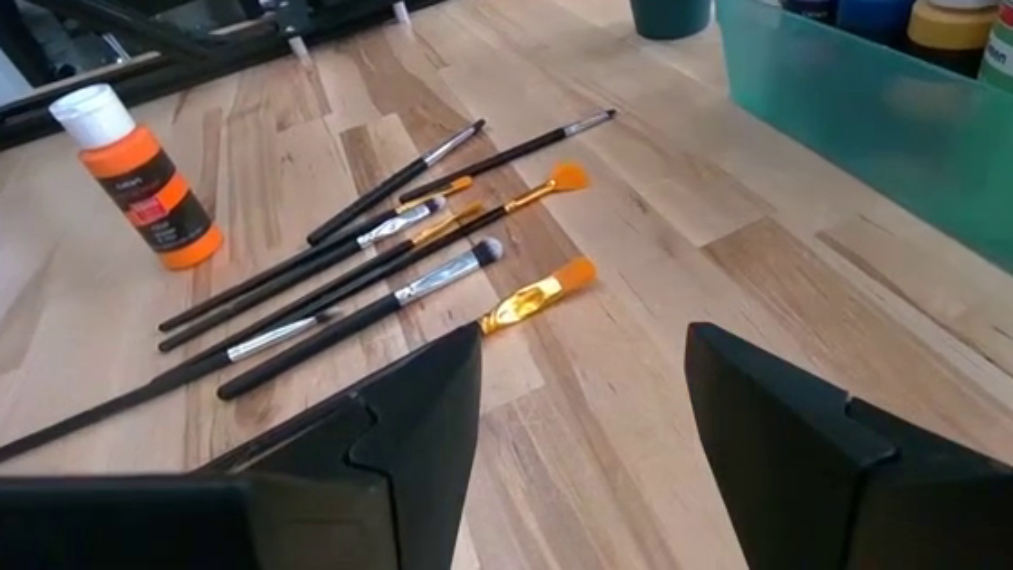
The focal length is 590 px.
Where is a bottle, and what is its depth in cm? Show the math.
Position in the image: (125, 161)
Edge pixels: (111, 196), (163, 154)
Size in pixels = √((163 - 111)² + (196 - 154)²) = 67 px
True size ≈ 3.2 cm
Distance = focal length · true size / size in pixels = 590 · 3.2 / 67 = 28.2 cm
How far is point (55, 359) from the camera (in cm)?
28.7
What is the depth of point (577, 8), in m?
0.518
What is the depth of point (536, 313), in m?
0.248
